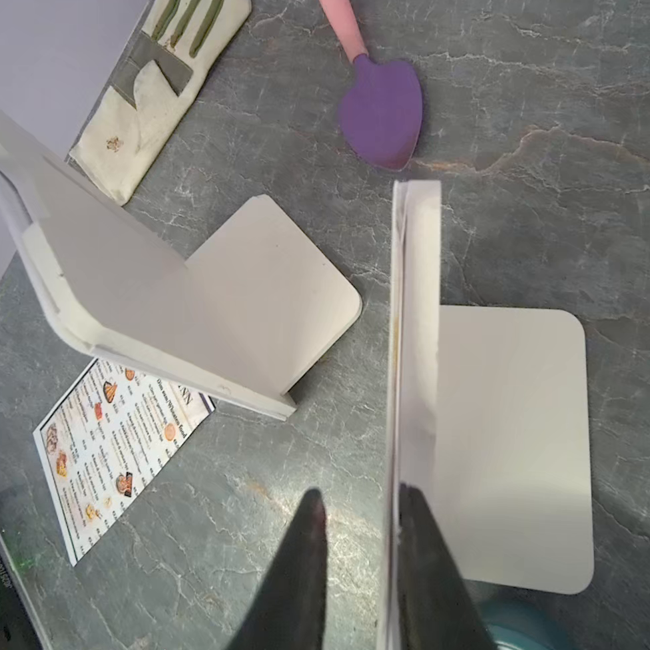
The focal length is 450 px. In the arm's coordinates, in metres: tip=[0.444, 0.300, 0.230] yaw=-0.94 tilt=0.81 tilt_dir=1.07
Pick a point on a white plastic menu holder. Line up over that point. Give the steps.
White plastic menu holder: pixel (489, 395)
Where the gripper would land: (496, 434)
Error right in the image: about -0.003 m
Error up in the image: about 0.022 m
Image right, in the arm's axes = (cos(yaw), sin(yaw)) = (cos(-0.94), sin(-0.94)) = (0.590, -0.808)
Image up, in the arm's axes = (-sin(yaw), cos(yaw)) = (0.808, 0.590)
Move = error right * image right + error up * image up = -0.003 * (0.590, -0.808) + 0.022 * (0.808, 0.590) = (0.016, 0.015) m
Goal = tip + move = (0.444, 0.300) + (0.016, 0.015) = (0.460, 0.315) m
Length of the move = sqrt(0.016^2 + 0.015^2) = 0.022 m
Lined up before moving (within 0.02 m)? 0.022 >= 0.02, so no
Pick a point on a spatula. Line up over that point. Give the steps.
Spatula: pixel (382, 103)
Where the gripper would land: (496, 434)
Error right in the image: about -0.073 m
Error up in the image: about 0.234 m
Image right, in the arm's axes = (cos(yaw), sin(yaw)) = (cos(-0.94), sin(-0.94)) = (0.590, -0.808)
Image up, in the arm's axes = (-sin(yaw), cos(yaw)) = (0.808, 0.590)
Move = error right * image right + error up * image up = -0.073 * (0.590, -0.808) + 0.234 * (0.808, 0.590) = (0.146, 0.197) m
Goal = tip + move = (0.444, 0.300) + (0.146, 0.197) = (0.590, 0.497) m
Length of the move = sqrt(0.146^2 + 0.197^2) = 0.245 m
Lined up before moving (within 0.02 m)? 0.245 >= 0.02, so no
